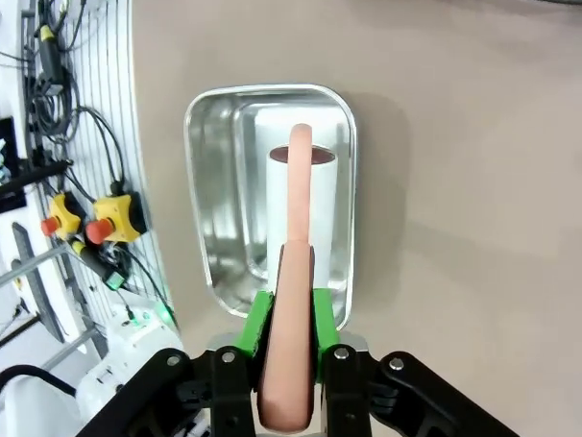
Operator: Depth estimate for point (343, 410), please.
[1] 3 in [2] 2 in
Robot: [1]
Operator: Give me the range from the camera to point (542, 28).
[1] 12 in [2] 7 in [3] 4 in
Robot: [2]
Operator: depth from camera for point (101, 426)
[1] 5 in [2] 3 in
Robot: [2]
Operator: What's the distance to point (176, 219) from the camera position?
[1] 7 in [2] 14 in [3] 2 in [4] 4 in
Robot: [2]
